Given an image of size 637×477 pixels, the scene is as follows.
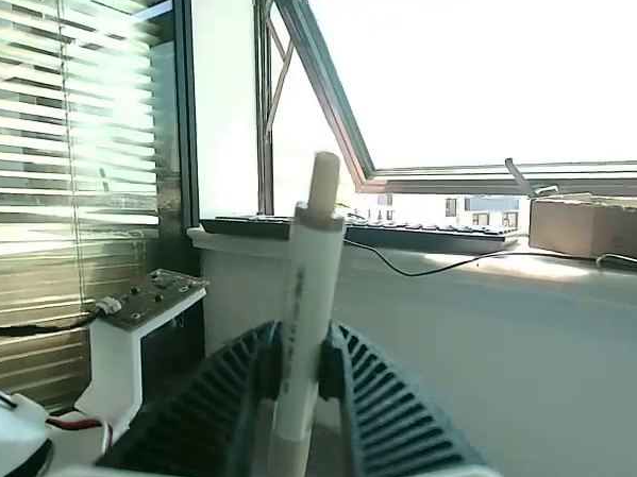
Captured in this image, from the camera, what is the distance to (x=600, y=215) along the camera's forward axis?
431 millimetres

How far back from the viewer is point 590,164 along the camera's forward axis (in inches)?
29.96

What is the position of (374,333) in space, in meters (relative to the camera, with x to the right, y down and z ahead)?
(0.072, 0.121, 0.611)

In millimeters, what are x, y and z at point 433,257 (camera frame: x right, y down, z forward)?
(122, 20, 506)

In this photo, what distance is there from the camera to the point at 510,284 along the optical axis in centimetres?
47.6

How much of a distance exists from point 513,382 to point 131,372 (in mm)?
431

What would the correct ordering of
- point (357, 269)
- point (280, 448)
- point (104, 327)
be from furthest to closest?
point (357, 269) → point (104, 327) → point (280, 448)

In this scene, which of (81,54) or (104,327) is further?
(81,54)

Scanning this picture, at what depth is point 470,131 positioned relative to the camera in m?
0.873

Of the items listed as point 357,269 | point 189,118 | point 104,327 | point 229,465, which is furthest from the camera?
point 189,118

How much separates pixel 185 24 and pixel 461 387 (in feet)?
2.315

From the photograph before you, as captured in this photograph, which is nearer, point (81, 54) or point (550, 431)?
point (550, 431)

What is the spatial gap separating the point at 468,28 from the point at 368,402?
819 millimetres

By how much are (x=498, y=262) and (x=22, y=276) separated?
2.021ft

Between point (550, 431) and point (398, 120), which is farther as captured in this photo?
point (398, 120)

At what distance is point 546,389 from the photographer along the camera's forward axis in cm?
48.0

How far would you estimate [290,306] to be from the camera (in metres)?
0.118

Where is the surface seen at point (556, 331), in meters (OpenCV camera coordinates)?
(0.234, 0.092, 0.466)

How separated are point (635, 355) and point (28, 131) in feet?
2.499

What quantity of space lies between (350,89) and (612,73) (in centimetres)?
47.9

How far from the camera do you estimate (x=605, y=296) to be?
422mm

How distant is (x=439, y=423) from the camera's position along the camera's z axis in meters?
0.090

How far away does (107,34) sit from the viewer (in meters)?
0.736
